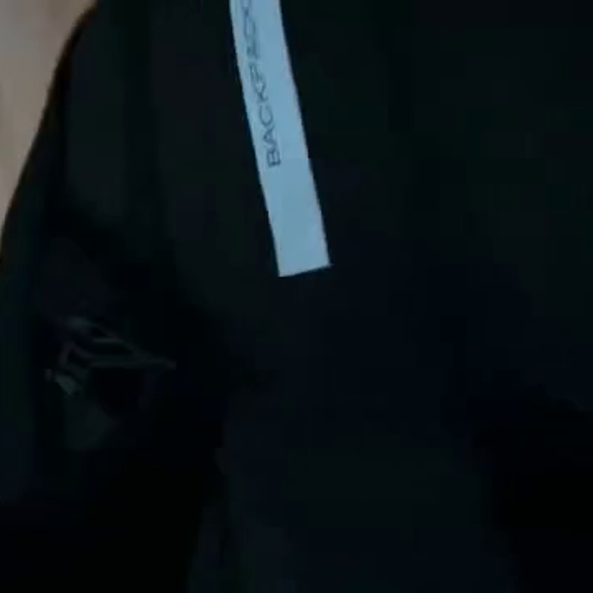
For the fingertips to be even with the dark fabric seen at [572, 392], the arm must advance 1.8 centimeters.
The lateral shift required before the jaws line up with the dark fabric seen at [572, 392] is 6.0 centimeters right.
